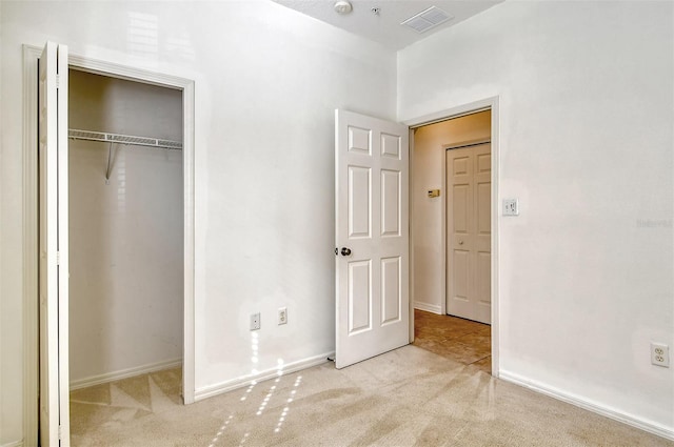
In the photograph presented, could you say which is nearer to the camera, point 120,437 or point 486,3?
point 120,437

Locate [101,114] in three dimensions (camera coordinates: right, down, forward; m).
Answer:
(-1.67, -0.78, 2.70)

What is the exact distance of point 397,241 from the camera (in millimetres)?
3330

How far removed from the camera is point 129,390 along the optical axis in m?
2.57

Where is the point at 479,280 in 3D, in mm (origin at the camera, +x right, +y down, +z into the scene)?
(1618, 645, 4309)

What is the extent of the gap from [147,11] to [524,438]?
3.20 meters

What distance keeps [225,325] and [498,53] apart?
2.75m

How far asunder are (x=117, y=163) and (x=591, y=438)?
343cm

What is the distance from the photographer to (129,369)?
9.21 ft

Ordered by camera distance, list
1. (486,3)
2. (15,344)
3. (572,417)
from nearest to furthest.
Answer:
(15,344)
(572,417)
(486,3)

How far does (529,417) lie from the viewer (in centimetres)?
223

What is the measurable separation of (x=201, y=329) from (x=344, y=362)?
3.67 feet

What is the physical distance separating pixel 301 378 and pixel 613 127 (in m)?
2.59

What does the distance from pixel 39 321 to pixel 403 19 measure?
311 cm

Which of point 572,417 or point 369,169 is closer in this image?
point 572,417

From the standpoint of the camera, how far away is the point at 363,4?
276cm

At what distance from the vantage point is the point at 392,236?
3283 millimetres

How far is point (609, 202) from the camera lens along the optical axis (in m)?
2.25

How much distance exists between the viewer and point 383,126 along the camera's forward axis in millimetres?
3193

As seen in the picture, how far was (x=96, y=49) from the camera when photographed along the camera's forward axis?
209cm

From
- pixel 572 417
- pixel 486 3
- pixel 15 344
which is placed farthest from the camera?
pixel 486 3

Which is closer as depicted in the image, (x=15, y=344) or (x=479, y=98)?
(x=15, y=344)

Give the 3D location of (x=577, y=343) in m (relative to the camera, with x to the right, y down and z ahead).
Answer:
(1.52, 0.76, 2.39)
